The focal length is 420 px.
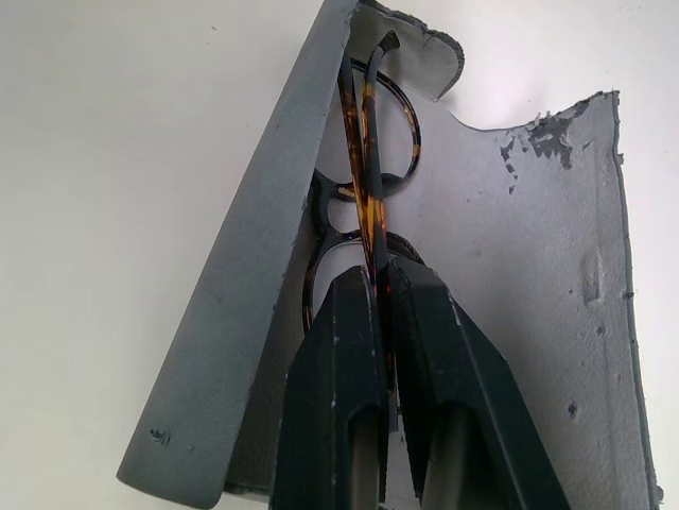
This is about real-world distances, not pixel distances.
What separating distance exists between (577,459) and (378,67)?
0.12m

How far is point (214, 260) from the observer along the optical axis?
0.09 m

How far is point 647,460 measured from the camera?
80 mm

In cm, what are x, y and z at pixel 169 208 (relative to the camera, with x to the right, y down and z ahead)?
(-4.6, -1.2, 11.7)

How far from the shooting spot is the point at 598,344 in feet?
0.31

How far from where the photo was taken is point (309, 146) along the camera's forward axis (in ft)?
0.32

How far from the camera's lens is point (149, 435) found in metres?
0.07

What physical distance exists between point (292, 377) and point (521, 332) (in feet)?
0.24

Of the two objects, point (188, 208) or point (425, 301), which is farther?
point (188, 208)

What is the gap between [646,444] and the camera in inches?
3.19

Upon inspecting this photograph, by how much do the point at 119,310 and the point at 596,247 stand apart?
0.399 feet

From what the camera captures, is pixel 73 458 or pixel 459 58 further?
pixel 459 58

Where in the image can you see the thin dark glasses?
(365, 180)

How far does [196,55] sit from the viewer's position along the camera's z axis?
139 millimetres

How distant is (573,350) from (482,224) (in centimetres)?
4.6

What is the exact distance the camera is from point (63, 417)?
9.1 centimetres

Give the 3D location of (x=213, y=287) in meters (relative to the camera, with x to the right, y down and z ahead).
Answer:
(-0.025, 0.007, 0.085)

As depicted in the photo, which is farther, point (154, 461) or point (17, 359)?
point (17, 359)
